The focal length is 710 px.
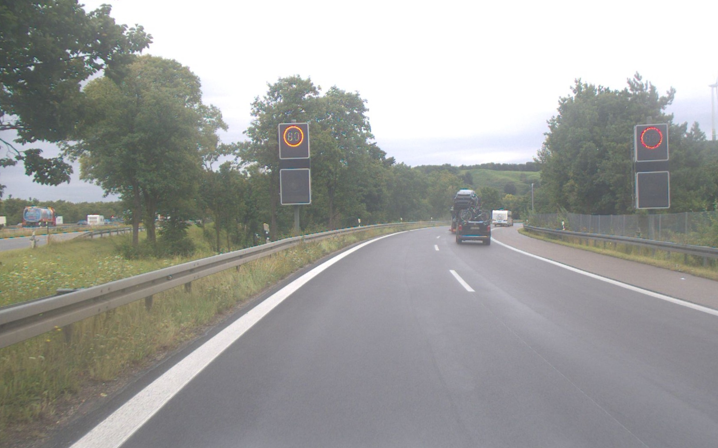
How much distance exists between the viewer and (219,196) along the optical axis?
6985 cm

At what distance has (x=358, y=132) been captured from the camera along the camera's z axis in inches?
2546

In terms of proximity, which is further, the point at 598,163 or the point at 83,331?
the point at 598,163

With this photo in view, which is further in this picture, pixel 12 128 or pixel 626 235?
pixel 626 235

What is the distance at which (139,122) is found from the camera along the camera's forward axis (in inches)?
1326

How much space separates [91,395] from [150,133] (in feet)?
94.3

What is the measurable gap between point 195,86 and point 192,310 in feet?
139

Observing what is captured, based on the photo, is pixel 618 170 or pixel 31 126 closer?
pixel 31 126

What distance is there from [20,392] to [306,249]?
1788 cm

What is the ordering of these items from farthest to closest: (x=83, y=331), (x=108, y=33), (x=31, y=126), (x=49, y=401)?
(x=31, y=126) → (x=108, y=33) → (x=83, y=331) → (x=49, y=401)

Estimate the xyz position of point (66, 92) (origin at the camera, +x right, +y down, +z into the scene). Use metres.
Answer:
(-4.14, -1.78, 10.17)

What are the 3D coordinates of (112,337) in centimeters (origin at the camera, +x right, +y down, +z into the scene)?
(-268, 117, 785)

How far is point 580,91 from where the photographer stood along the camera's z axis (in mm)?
63978

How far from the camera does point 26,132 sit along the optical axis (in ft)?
38.4

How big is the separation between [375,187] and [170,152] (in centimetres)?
4419

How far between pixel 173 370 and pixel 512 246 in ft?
108

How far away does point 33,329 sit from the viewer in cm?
624

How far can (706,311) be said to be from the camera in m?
12.1

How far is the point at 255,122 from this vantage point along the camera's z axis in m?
37.4

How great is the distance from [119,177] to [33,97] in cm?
2488

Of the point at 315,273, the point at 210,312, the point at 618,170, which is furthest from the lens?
the point at 618,170

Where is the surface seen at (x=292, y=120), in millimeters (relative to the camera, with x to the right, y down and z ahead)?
(-3424, -5130, 37125)

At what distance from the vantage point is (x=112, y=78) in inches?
382
